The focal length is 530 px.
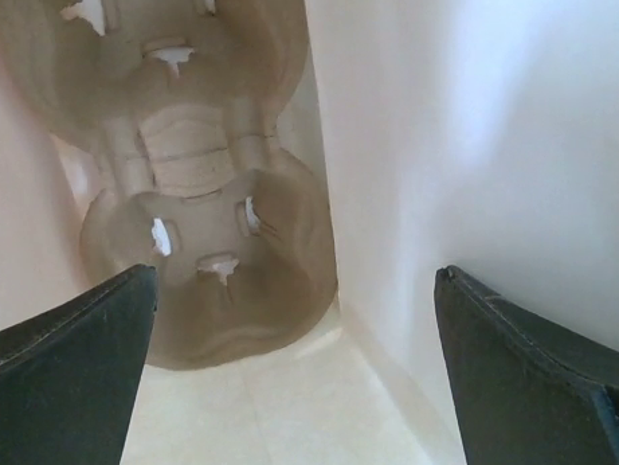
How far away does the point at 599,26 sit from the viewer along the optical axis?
0.084 metres

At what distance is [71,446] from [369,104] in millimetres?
123

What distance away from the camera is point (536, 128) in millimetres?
104

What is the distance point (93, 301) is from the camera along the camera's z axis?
0.396 ft

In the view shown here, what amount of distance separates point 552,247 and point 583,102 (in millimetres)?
32

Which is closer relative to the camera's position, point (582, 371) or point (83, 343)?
point (582, 371)

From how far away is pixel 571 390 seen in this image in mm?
73

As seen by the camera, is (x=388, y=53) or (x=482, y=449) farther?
(x=388, y=53)

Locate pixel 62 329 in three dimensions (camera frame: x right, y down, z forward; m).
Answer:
(-0.048, 0.019, 0.103)

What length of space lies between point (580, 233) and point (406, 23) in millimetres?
70

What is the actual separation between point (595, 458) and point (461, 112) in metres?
0.082

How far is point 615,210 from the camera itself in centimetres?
9.2

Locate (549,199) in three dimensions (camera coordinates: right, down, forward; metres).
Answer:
(0.049, -0.007, 0.106)

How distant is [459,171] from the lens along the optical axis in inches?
5.22

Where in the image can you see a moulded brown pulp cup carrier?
[199,135]

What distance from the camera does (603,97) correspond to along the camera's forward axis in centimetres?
8.7

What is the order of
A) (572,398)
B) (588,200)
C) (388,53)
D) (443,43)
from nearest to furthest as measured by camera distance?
(572,398) < (588,200) < (443,43) < (388,53)

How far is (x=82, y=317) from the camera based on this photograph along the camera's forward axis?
110 mm
